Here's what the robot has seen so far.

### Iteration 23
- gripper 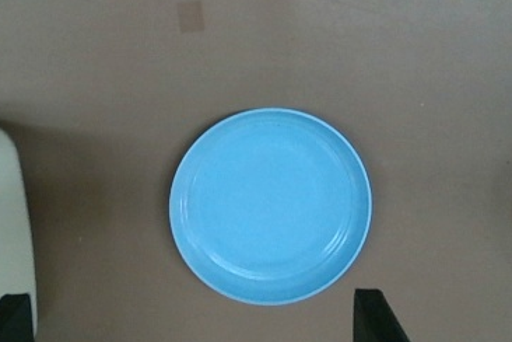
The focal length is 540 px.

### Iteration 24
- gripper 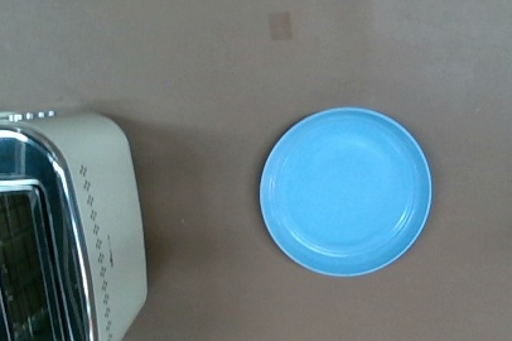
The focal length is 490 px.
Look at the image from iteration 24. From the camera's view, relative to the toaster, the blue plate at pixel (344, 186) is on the right.
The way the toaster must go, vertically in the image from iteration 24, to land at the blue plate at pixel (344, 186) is up.
